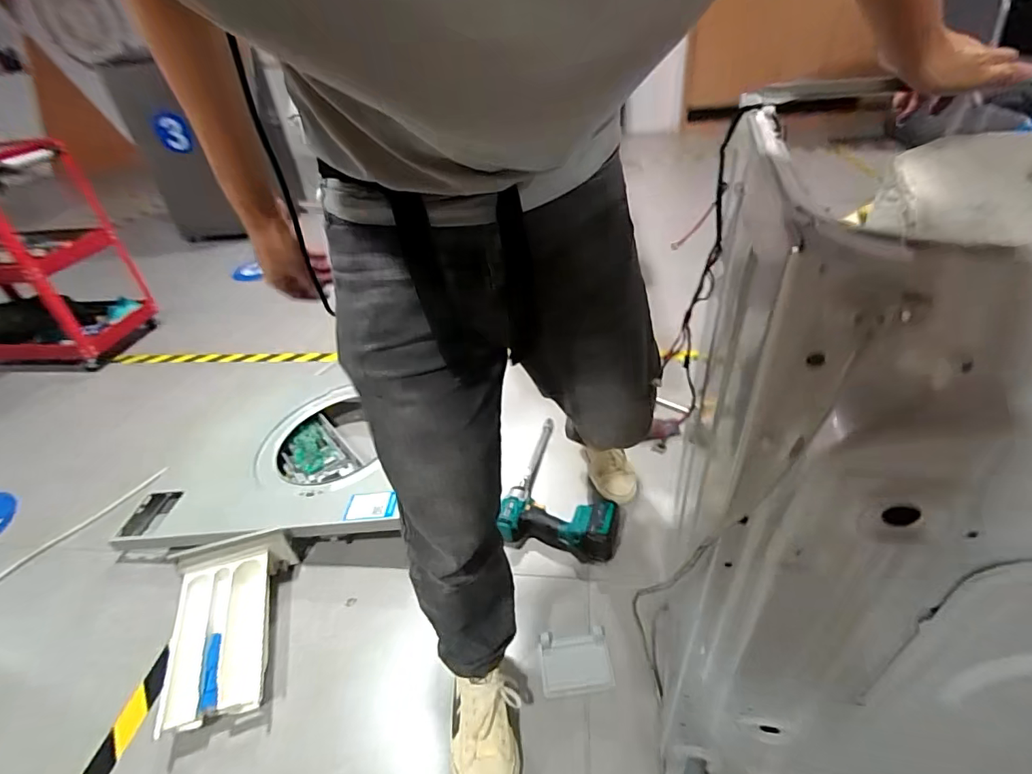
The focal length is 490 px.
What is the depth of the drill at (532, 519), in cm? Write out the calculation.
Edge pixels: (551, 420), (552, 548)
Actual span ~ 29.9 cm
Span in the image = sqrt((552 - 551)**2 + (548 - 420)**2) = 128 px
Distance from the camera = focal length * actual span / span in the image = 490 * 29.9 / 128 = 114.5 cm
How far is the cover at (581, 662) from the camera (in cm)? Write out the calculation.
Edge pixels: (540, 666), (610, 657)
Actual span ~ 12.5 cm
Span in the image = sqrt((610 - 540)**2 + (666 - 657)**2) = 71 px
Distance from the camera = focal length * actual span / span in the image = 490 * 12.5 / 71 = 86.3 cm
